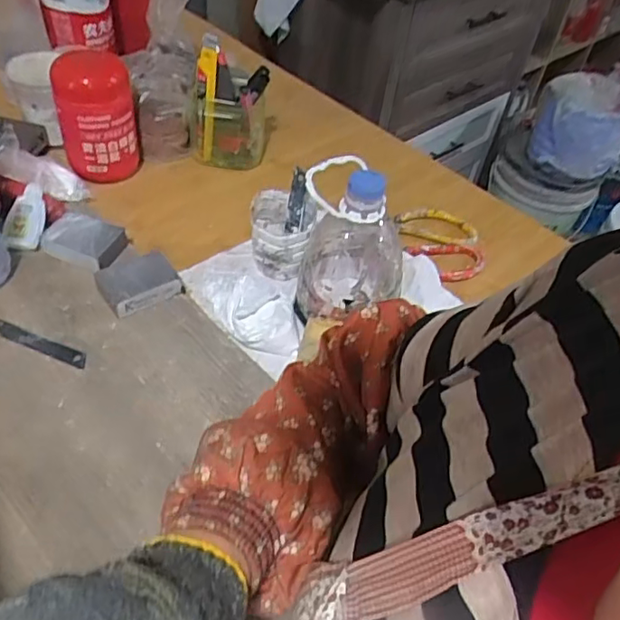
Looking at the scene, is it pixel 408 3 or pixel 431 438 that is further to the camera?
pixel 408 3

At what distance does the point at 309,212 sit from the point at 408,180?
0.252m

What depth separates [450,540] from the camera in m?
0.222

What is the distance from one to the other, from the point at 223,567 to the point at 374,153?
71.5 centimetres

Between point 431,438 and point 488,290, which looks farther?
point 488,290

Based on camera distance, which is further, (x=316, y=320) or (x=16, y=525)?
(x=316, y=320)

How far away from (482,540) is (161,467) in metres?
0.318

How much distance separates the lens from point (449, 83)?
1.703 meters

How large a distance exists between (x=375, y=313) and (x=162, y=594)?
0.189 metres

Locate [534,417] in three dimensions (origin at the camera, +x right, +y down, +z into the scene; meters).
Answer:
(0.087, 0.042, 0.230)

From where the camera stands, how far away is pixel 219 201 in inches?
29.26

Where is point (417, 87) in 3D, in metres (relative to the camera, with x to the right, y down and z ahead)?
(0.284, -0.590, 1.563)

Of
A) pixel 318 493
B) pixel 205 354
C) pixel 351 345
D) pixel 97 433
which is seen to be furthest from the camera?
pixel 205 354

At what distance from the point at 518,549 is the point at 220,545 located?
12.6cm

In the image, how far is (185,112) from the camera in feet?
2.408

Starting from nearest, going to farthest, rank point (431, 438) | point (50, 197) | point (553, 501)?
1. point (553, 501)
2. point (431, 438)
3. point (50, 197)

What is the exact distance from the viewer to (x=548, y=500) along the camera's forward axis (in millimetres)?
203

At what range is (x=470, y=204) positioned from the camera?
0.803 meters

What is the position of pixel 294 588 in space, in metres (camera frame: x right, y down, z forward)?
(-0.008, 0.145, 0.307)

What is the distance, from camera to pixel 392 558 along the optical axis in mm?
238

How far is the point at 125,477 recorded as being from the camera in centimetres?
46.4

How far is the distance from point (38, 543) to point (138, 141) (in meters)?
0.480

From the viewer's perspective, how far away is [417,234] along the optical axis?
28.61 inches
